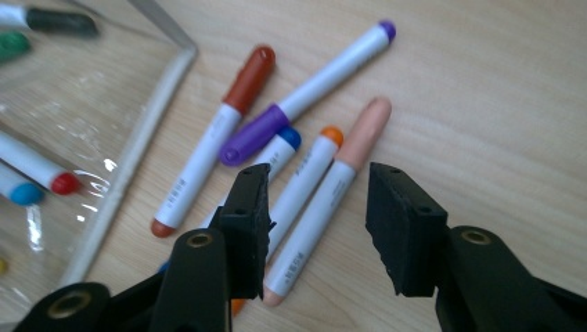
So how long's the peach marker at (x=331, y=190)?
A) 13.8 centimetres B) 4.3 centimetres C) 7.7 centimetres
=> A
Can you estimate how wide the peach marker at (x=331, y=190) actually is?
A) 1.3 centimetres B) 2.9 centimetres
=> A
Tell me how far into the scene the table at (x=485, y=89) sits, measured from the camera.
A) 18.6 centimetres B) 9.3 centimetres
=> A
If you measured straight from the table at (x=485, y=89) to the orange marker at (x=305, y=181) with a ruler, what would you get?
A) 18.8 centimetres B) 12.7 centimetres C) 8.5 centimetres D) 5.7 centimetres
=> B
